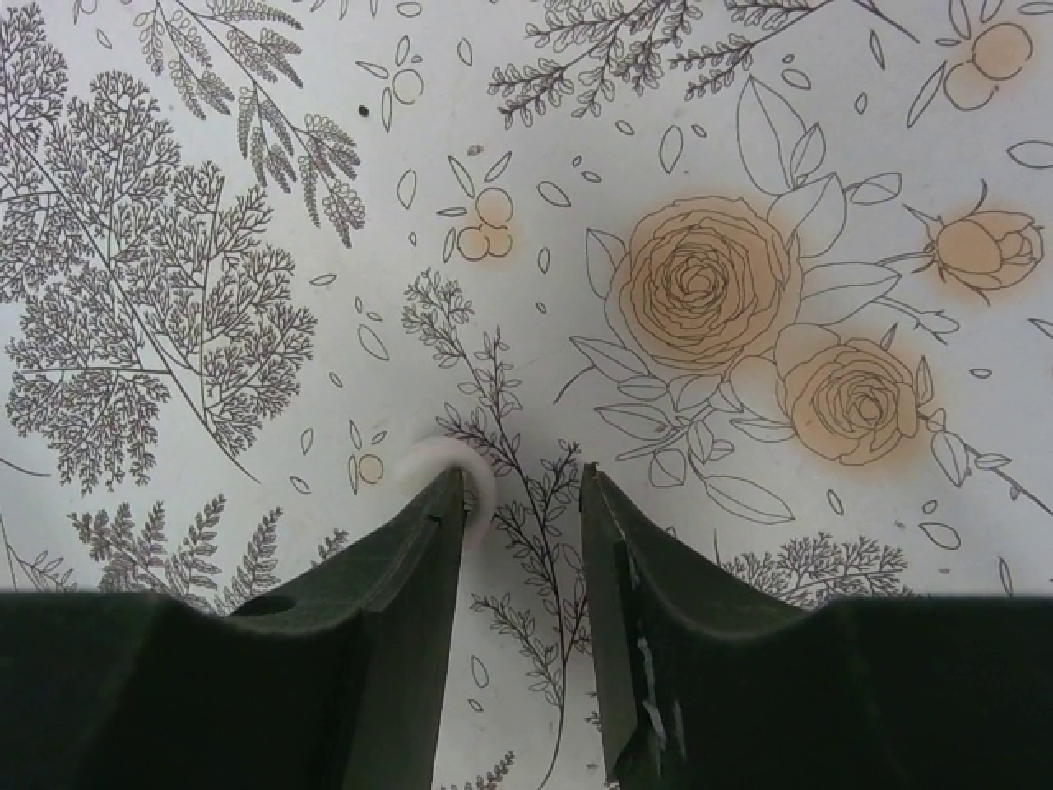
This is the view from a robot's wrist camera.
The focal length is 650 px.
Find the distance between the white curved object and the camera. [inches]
Roughly 6.4 inches.
